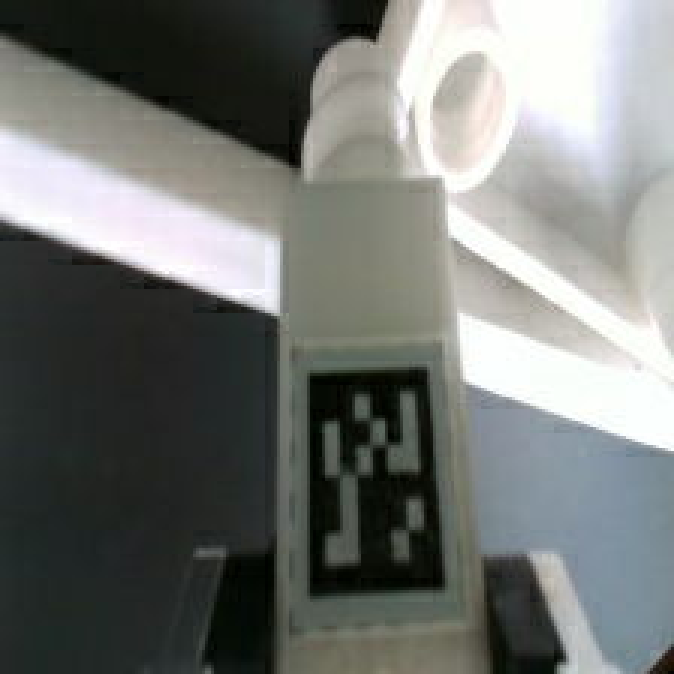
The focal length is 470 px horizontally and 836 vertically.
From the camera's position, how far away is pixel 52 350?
8.64 inches

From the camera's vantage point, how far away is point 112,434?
24.4 centimetres

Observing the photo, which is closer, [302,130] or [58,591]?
[302,130]

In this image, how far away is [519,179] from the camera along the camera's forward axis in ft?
0.651

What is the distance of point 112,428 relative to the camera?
24.2cm

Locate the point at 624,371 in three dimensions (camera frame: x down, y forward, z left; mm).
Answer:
(10, 212, -125)

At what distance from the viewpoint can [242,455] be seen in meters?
0.257

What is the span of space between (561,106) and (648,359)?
0.078 meters

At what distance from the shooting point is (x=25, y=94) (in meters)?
0.155

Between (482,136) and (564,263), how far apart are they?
5.9 cm

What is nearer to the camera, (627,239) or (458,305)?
(458,305)

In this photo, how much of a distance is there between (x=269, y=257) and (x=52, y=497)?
0.168 meters

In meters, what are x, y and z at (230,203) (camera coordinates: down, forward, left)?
(-0.026, 0.170, 0.040)

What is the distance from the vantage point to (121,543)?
0.278m

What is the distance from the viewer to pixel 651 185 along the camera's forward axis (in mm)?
205

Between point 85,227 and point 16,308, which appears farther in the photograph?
point 16,308

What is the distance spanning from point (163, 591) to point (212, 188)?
0.188 m

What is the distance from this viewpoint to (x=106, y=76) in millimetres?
173

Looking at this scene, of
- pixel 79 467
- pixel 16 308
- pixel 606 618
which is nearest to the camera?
pixel 16 308

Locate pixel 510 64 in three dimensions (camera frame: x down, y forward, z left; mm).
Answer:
(-49, 155, -55)

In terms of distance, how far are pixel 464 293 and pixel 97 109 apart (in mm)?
140

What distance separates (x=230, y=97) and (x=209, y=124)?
0.011 meters

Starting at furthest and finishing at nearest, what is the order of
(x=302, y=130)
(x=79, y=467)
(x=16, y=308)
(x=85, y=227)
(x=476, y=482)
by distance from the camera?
(x=476, y=482) > (x=79, y=467) > (x=16, y=308) > (x=302, y=130) > (x=85, y=227)
